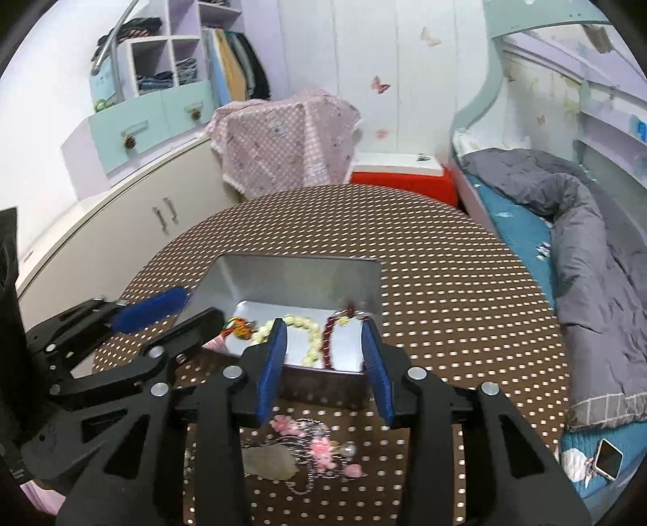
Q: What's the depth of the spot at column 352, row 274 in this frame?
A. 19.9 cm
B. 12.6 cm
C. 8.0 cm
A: A
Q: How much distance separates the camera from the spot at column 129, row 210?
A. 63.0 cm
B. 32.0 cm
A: A
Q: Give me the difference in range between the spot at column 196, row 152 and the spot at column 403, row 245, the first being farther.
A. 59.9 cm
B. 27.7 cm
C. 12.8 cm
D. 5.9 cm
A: A
